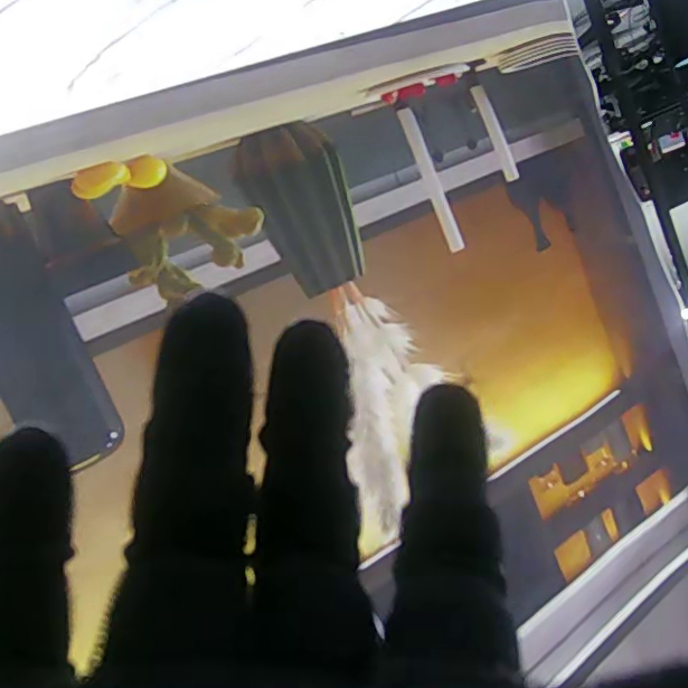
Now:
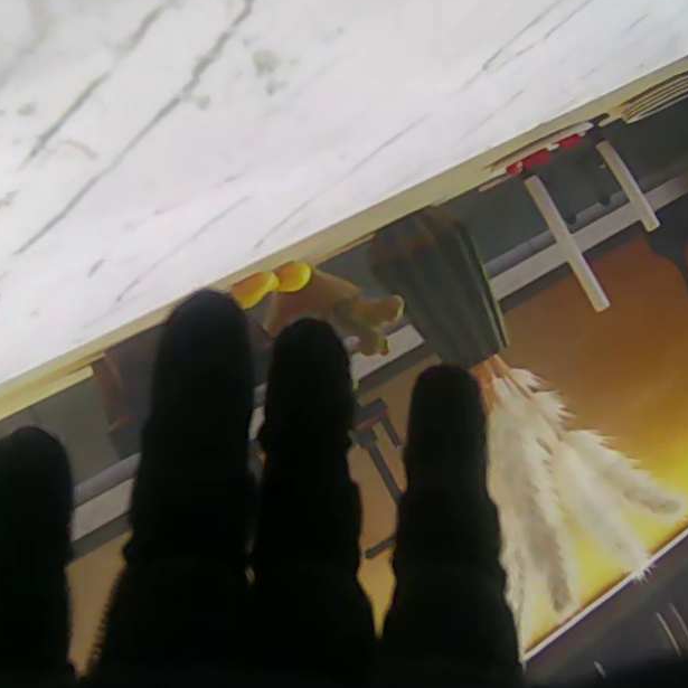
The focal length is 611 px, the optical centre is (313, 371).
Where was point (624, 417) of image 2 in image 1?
[466, 356]
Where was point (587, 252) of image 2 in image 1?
[450, 192]
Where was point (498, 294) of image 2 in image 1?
[359, 222]
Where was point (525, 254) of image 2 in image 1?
[390, 185]
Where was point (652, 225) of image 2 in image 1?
[512, 176]
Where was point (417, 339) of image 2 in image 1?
[274, 256]
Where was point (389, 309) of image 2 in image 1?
[248, 222]
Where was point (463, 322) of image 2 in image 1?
[323, 245]
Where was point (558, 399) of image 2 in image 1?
[406, 332]
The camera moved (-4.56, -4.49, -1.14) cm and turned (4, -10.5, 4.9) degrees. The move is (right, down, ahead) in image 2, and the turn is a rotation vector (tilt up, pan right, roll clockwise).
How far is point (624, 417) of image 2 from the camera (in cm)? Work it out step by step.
In image 1: (466, 356)
Lens distortion: small
With the camera's turn undone = (466, 356) rotated by (-4, 10.5, -4.9) degrees = (592, 380)
Shift in y = 380 - 417 = -37 px
Pixels from centre = 380 - 371 = 9 px
Depth = (focal length * move down - pixels from centre * move ahead) / shift = (611 * (-4.49) - 9 * (-1.14)) / (-37) = (-2743.39 - (-10.26)) / (-37) = -2733.13 / (-37) = 73.9 cm
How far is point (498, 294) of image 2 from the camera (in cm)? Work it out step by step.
In image 1: (359, 222)
Lens distortion: small
With the camera's turn undone = (359, 222) rotated by (-4, 10.5, -4.9) degrees = (461, 255)
Shift in y = 255 - 294 = -39 px
Pixels from centre = 255 - 371 = -116 px
Depth = (focal length * move down - pixels from centre * move ahead) / shift = (611 * (-4.49) - (-116) * (-1.14)) / (-39) = (-2743.39 - 132.24) / (-39) = -2875.63 / (-39) = 73.7 cm
